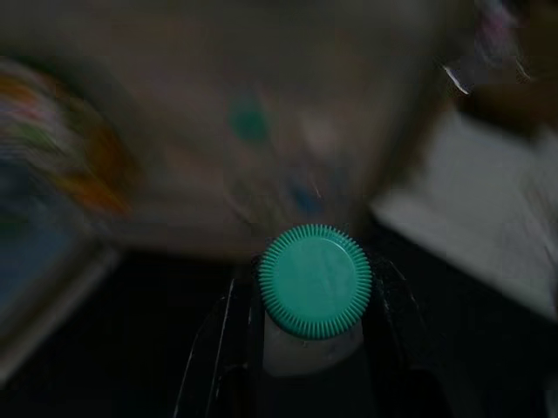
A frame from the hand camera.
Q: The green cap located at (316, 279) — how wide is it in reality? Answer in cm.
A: 2.8
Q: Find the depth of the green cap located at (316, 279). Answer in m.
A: 0.086
